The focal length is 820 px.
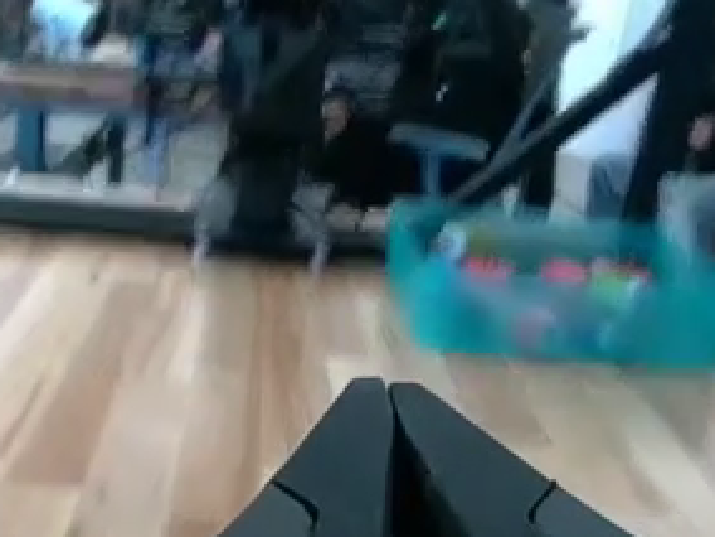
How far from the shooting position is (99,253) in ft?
2.36

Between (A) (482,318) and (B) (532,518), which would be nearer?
(B) (532,518)

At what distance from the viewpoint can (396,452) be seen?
8.6 centimetres

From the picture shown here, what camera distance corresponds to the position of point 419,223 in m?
0.75

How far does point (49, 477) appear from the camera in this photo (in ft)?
1.37

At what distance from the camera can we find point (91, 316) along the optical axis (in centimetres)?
60.0

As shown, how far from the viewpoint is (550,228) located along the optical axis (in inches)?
30.62

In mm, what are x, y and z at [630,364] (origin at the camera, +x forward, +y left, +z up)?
(660, -216, -77)

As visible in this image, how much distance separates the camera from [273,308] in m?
0.66

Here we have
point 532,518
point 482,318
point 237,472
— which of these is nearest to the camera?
point 532,518

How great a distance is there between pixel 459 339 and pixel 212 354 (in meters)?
0.19

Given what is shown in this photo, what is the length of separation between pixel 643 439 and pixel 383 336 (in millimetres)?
204

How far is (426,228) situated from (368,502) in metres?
0.69

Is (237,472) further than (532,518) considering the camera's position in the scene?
Yes

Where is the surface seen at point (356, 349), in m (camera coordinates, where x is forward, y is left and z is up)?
(0.613, 0.002, -0.061)

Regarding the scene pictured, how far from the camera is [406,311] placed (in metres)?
0.67

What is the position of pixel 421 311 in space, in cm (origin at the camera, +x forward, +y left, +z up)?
(63.0, -4.8, -3.3)

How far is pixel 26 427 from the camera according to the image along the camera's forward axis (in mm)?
460

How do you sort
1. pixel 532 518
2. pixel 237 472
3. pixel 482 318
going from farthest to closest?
pixel 482 318, pixel 237 472, pixel 532 518

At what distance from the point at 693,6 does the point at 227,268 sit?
0.51m

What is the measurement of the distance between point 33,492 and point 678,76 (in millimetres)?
700

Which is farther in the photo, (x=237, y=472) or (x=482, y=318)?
(x=482, y=318)

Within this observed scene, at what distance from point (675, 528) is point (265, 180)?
448 mm
